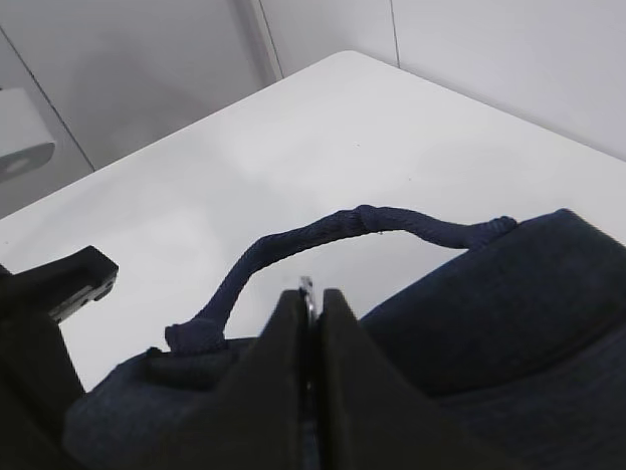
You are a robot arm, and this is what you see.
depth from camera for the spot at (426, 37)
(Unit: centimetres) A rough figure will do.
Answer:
59 cm.
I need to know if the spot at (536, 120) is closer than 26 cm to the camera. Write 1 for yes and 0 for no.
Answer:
0
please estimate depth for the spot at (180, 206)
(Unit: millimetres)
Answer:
577 mm.
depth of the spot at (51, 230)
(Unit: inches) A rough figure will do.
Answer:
24 in.
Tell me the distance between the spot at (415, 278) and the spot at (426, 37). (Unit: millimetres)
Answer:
333 mm.
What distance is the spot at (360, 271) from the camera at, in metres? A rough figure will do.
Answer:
0.43 m.
